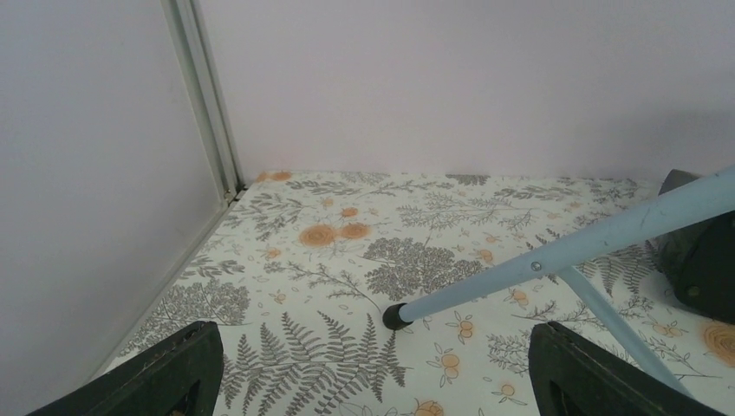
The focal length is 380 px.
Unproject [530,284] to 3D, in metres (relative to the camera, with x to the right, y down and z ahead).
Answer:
(0.147, 0.070, 0.339)

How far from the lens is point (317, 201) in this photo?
18.79 inches

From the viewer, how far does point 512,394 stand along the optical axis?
0.253 m

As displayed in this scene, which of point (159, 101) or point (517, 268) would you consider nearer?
point (517, 268)

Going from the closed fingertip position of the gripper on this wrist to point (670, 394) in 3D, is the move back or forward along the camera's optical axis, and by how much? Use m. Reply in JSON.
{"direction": "back", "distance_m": 0.037}

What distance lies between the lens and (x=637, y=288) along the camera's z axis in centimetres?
32.9

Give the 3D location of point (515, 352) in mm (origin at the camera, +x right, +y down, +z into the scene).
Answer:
(110, 110, 281)

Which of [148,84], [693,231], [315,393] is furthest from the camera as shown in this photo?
[148,84]

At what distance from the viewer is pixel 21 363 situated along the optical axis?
10.77 inches

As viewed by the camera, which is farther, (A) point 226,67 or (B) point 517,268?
(A) point 226,67

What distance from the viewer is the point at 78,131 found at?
0.317 m

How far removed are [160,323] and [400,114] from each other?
13.82 inches

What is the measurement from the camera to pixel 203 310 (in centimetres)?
32.9

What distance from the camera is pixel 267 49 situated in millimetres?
462

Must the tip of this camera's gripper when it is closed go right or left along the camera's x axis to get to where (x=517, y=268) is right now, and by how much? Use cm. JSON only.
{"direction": "right", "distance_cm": 7.2}

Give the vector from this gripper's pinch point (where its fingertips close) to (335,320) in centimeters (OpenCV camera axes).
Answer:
(-3.0, 6.0, 21.9)

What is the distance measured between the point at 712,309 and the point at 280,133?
491 millimetres

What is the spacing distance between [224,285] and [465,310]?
22.3 centimetres

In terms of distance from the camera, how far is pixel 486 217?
0.431 metres

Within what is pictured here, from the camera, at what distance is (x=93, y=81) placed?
33.1 centimetres

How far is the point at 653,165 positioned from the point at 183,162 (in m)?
0.595

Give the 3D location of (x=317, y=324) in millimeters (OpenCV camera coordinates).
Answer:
(-43, 98, 311)

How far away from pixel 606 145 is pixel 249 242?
451mm

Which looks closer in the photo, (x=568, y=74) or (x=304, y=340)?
(x=304, y=340)

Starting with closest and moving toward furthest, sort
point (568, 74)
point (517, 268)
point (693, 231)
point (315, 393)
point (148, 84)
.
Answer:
point (517, 268) → point (315, 393) → point (693, 231) → point (148, 84) → point (568, 74)

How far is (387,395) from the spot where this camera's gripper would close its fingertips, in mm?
188

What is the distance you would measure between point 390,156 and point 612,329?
377 mm
